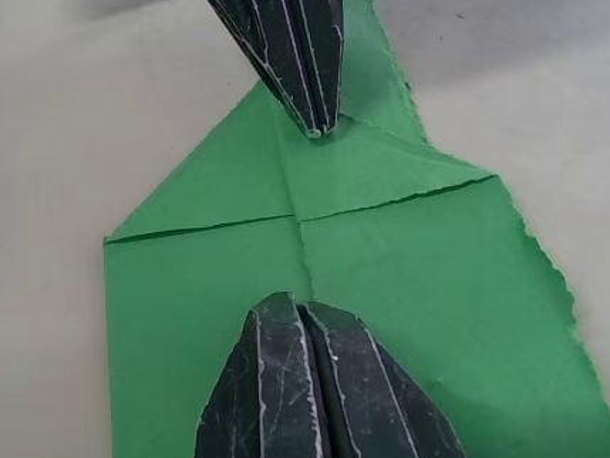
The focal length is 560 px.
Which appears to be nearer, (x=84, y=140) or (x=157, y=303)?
(x=157, y=303)

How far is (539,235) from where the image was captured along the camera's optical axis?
0.109 m

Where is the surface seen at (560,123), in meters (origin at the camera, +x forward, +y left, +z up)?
(0.121, -0.053, 0.022)

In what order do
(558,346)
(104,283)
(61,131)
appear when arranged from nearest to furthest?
1. (558,346)
2. (104,283)
3. (61,131)

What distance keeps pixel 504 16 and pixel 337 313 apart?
0.290 ft

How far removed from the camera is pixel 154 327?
11.1cm

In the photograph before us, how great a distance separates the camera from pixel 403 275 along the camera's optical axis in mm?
105

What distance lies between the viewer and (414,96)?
12.8cm

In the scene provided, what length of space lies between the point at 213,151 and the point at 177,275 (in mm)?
32

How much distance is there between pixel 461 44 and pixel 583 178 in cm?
4.3

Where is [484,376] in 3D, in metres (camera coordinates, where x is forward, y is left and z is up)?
(0.094, -0.030, -0.024)

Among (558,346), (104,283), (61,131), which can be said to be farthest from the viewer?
(61,131)

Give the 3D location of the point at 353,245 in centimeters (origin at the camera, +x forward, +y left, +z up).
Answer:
(11.2, -0.9, -0.3)

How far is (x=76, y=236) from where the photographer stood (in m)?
0.124

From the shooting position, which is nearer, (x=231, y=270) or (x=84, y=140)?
(x=231, y=270)

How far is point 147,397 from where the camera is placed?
10.4 centimetres

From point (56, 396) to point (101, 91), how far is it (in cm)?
8.0

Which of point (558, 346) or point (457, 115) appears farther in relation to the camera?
point (457, 115)

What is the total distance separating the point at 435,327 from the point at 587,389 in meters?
0.026

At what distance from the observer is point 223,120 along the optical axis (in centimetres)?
13.5

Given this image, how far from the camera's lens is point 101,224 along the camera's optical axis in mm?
125

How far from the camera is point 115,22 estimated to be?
15.9 centimetres
